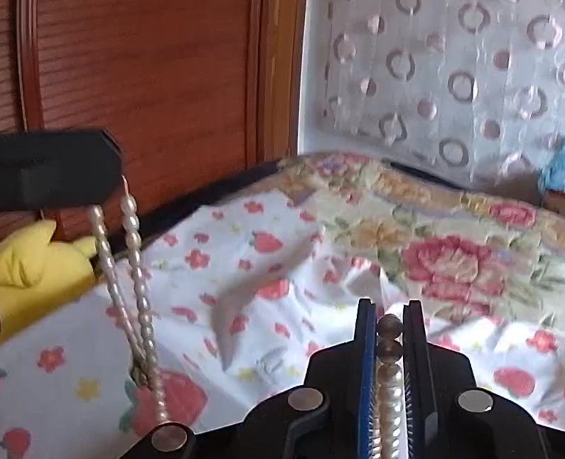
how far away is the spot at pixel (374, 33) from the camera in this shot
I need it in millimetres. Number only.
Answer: 1944
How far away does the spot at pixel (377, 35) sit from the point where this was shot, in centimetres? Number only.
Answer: 194.1
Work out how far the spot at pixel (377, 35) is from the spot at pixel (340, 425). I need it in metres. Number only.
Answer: 2.144
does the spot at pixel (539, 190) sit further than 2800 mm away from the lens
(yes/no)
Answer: No.
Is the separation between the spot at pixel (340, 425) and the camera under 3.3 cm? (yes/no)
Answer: No.
